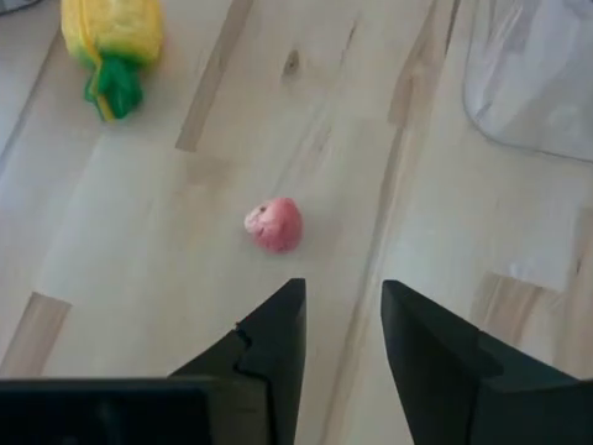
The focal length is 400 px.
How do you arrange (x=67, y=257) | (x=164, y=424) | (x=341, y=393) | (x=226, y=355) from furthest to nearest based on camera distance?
1. (x=67, y=257)
2. (x=341, y=393)
3. (x=226, y=355)
4. (x=164, y=424)

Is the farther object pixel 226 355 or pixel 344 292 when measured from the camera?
pixel 344 292

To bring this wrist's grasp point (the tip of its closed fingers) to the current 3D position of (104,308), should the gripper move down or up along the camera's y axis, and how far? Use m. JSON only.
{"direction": "down", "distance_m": 0.024}

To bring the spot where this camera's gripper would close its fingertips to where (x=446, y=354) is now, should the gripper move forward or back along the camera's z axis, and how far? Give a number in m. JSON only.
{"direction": "back", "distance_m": 0.043}

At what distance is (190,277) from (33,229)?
0.09m

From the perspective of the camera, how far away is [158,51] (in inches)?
8.79

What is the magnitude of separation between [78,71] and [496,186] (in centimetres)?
24.7

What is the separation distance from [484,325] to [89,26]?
0.25m

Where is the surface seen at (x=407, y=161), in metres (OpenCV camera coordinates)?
(0.061, -0.033, 0.217)

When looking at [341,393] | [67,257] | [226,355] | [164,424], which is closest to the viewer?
[164,424]

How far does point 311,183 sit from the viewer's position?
21.7cm

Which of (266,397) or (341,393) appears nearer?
(266,397)

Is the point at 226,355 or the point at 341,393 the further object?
the point at 341,393

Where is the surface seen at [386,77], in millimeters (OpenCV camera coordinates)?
(52, -83, 228)

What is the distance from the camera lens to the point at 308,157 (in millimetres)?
220

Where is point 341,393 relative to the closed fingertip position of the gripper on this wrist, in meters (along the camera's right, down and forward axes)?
(0.009, 0.064, 0.086)

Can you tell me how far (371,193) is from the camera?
21.4cm

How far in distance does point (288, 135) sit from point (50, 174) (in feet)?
0.44

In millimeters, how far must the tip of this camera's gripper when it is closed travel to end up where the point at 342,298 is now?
97

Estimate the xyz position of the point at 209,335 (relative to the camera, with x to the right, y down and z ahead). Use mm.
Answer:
(-44, 57, 203)

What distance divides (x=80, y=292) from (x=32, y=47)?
151 millimetres

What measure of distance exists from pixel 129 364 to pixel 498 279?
0.19 metres

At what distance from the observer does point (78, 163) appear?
0.23 metres

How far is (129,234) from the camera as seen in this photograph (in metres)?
0.22

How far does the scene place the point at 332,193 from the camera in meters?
0.21

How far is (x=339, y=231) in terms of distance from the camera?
0.21m

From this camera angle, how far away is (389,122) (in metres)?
0.22
